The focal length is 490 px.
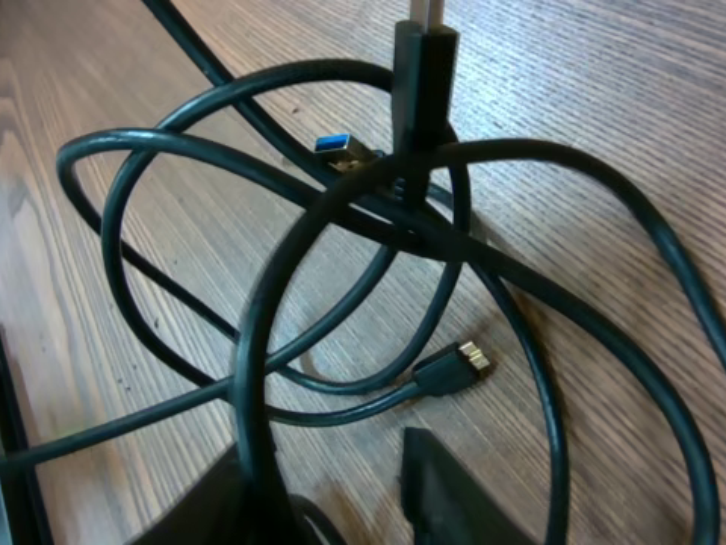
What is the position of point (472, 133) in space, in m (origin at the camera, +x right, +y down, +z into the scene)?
(0.044, -0.055, 0.197)

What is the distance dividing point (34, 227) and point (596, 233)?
487 millimetres

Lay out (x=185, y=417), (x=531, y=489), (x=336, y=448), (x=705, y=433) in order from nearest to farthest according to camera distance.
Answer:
(x=705, y=433) → (x=531, y=489) → (x=336, y=448) → (x=185, y=417)

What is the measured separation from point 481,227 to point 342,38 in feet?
0.420

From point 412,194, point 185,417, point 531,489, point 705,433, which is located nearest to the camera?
point 412,194

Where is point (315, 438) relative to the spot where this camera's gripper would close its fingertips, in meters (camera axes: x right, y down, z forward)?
(-0.017, 0.041, 0.128)

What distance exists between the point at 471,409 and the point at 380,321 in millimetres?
52

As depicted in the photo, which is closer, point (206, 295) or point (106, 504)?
point (206, 295)

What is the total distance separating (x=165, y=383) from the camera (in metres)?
0.295

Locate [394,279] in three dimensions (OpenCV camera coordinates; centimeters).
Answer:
(1.3, 0.3, 21.0)

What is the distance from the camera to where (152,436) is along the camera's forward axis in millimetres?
296

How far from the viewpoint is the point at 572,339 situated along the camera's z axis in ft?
0.543

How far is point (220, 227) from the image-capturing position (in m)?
0.284

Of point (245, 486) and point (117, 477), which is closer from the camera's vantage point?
point (245, 486)

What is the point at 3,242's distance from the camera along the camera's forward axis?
499 millimetres

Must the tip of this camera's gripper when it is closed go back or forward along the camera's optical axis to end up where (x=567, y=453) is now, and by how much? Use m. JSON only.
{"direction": "forward", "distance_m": 0.064}

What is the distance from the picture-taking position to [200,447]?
268mm

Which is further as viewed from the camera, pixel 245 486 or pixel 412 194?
pixel 412 194

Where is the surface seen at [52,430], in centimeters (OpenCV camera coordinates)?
(-24.8, 12.6, 37.7)

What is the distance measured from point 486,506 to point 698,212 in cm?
12.9

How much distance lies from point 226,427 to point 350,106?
0.177 m

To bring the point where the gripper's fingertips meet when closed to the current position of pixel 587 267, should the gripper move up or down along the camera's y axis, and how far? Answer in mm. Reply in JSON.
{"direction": "up", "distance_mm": 36}

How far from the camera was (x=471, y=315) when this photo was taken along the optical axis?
0.188 metres

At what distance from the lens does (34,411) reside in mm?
401

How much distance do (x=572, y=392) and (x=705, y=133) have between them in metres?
0.089

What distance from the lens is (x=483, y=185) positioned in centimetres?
19.2

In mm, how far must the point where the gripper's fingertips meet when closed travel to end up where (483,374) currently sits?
99
